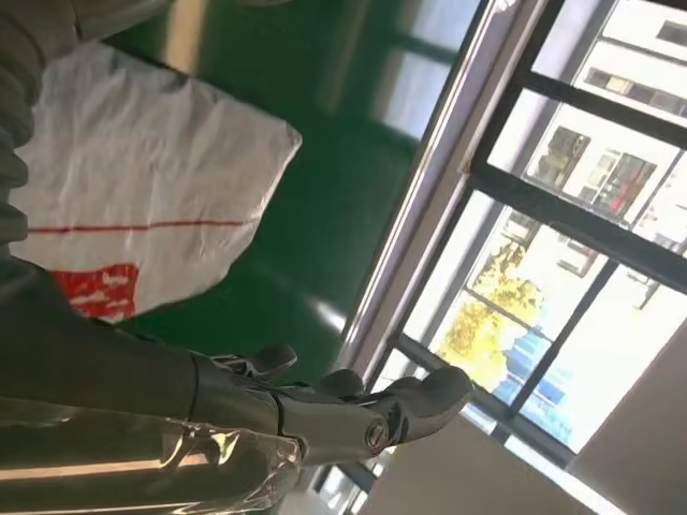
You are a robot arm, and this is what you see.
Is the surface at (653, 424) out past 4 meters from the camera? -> Nope.
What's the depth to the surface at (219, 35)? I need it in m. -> 0.38
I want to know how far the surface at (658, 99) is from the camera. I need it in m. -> 2.34
